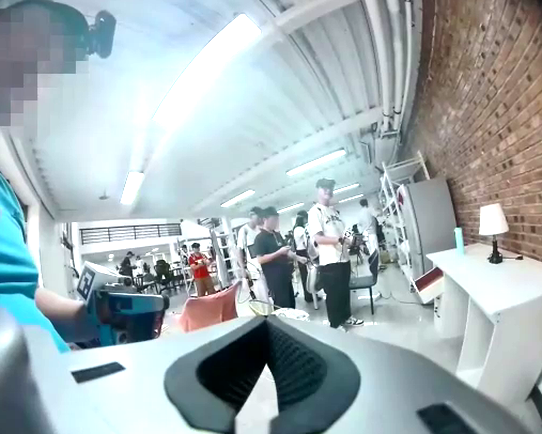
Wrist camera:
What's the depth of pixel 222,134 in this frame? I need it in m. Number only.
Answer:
2.3
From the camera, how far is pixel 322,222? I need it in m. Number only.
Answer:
1.6
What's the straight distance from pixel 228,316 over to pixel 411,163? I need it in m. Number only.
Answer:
3.1
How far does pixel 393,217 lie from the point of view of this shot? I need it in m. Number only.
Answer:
2.8
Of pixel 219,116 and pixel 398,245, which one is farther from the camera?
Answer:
pixel 398,245
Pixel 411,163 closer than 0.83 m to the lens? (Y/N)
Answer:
N
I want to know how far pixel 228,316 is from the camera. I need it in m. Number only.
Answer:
1.5
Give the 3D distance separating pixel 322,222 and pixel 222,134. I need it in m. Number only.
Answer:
1.9
